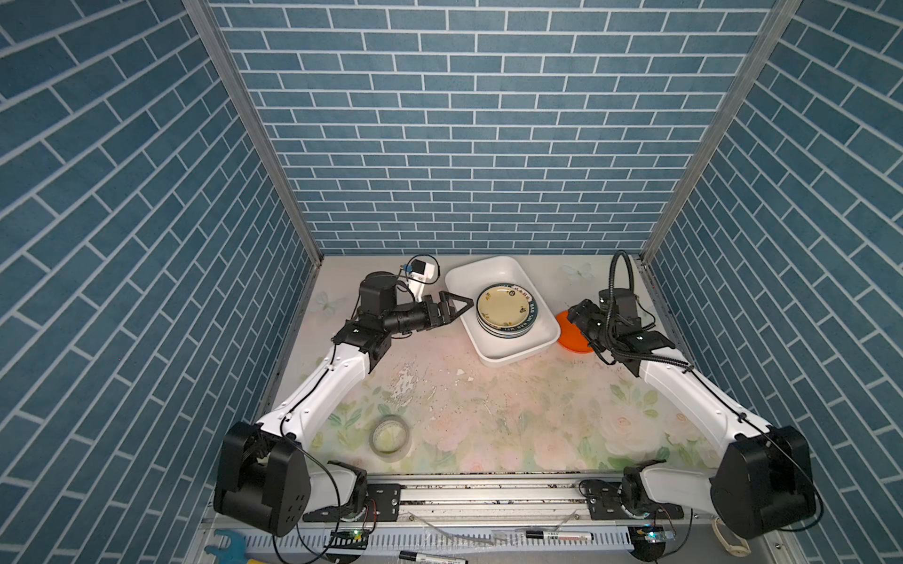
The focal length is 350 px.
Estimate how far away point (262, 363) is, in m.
0.966
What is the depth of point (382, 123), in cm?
92.3
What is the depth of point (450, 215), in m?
1.153
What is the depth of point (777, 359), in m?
0.745
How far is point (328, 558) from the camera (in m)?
0.693
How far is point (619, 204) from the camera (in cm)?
112.4
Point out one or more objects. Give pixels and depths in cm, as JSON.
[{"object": "clear tape roll", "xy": [390, 436], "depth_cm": 84.7}, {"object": "blue wrench tool", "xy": [236, 553], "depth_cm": 68.7}]
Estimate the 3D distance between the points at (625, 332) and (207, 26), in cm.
107.1
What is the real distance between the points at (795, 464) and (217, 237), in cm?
107.2
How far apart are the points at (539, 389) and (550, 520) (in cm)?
29.4
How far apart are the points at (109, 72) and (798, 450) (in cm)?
112.0
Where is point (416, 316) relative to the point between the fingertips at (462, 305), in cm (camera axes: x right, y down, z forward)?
-8.9, 1.7, -7.6
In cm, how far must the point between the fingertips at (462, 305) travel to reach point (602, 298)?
29.1
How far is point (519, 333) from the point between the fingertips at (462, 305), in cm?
30.0
